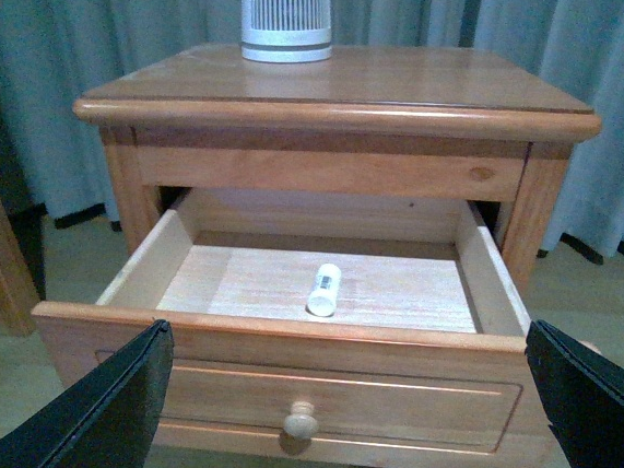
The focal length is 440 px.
- Determine whether the white-and-grey ribbed cylinder is located at a distance greater than 30 cm from the camera. True or false?
- true
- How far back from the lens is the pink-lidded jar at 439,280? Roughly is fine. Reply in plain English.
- I'd need a view that shows the pink-lidded jar, and this one doesn't.
- What's the distance to the drawer at 236,332 from the camera position? Roughly is fine. Reply in plain English.
- 28 cm.
- Point to a small round knob, then give the depth in cm.
- 301,419, 31 cm
